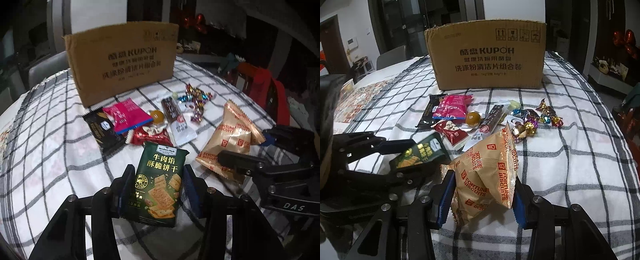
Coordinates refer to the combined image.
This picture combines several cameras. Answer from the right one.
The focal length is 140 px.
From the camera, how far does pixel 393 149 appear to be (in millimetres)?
152

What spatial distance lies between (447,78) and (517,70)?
150 millimetres

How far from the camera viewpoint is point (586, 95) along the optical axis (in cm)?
25.8

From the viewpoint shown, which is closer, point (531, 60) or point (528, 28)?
point (528, 28)

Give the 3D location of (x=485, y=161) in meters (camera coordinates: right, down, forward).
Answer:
(0.004, 0.022, 0.095)

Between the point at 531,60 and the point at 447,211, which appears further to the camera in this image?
the point at 531,60

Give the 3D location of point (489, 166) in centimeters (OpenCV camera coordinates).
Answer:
(0.6, 2.5, 9.2)

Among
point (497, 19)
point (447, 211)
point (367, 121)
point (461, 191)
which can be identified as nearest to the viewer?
point (447, 211)

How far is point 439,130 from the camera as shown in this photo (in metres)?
0.20

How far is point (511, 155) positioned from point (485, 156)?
0.061 ft

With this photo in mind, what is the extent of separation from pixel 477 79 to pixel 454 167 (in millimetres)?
219

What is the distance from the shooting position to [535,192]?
133 mm

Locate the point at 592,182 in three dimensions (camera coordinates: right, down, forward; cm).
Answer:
(14.7, 6.7, 12.4)

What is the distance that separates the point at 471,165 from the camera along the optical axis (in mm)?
97

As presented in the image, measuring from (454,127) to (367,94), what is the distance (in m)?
0.55

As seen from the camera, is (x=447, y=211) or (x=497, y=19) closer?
(x=447, y=211)

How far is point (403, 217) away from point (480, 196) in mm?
57

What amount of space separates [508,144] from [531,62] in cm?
21.5

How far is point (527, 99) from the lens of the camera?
0.839ft

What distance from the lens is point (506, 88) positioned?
0.959 feet

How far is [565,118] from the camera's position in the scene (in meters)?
0.21

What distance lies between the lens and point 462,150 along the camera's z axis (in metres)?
0.18

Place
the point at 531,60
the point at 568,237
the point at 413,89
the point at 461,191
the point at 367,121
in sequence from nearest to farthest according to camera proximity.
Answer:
the point at 568,237 < the point at 461,191 < the point at 531,60 < the point at 367,121 < the point at 413,89
